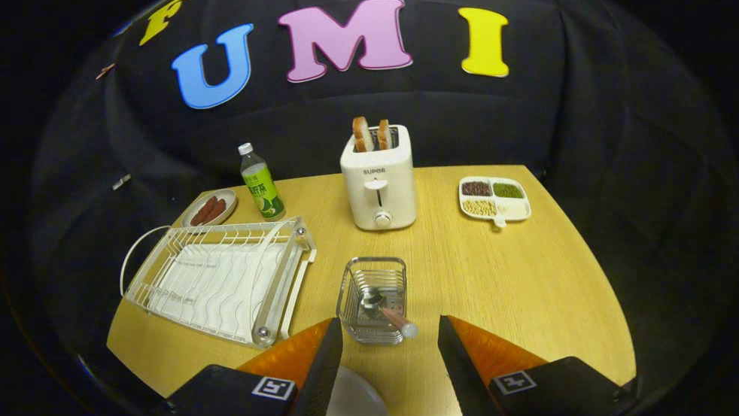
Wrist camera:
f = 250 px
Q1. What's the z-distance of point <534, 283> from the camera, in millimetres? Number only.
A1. 303

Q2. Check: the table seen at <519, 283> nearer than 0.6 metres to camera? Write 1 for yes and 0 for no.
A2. 1

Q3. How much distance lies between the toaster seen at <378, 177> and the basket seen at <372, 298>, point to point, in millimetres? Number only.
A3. 212

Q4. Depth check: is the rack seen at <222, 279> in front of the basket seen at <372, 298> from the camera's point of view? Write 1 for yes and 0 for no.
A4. 0

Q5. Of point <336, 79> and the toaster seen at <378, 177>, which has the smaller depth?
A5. toaster seen at <378, 177>

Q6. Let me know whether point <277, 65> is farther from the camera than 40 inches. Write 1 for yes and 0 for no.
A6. 0

